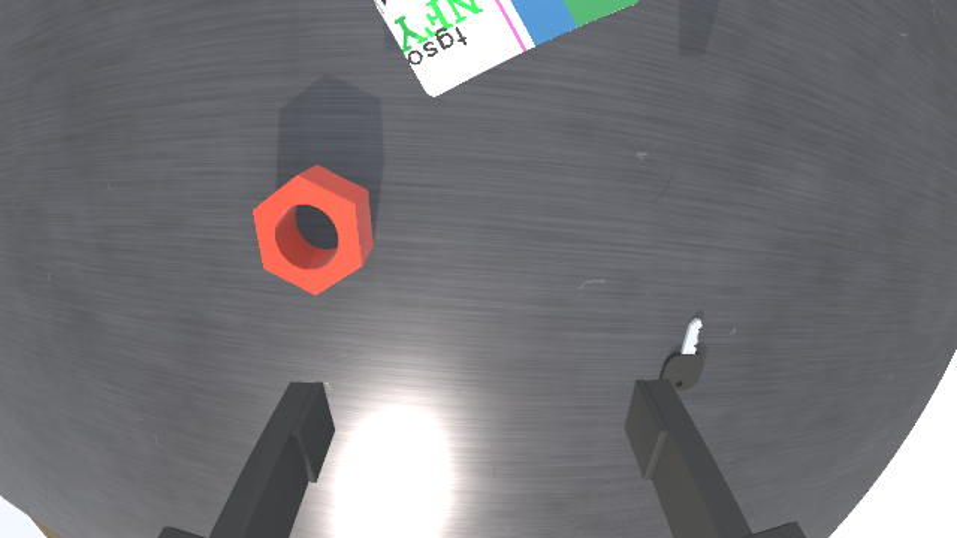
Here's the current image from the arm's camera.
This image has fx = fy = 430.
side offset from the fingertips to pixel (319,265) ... 5.8cm to the left
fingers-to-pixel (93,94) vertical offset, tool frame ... 10.5cm up
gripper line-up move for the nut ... 7.0cm to the left, 2.9cm up
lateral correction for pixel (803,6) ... right
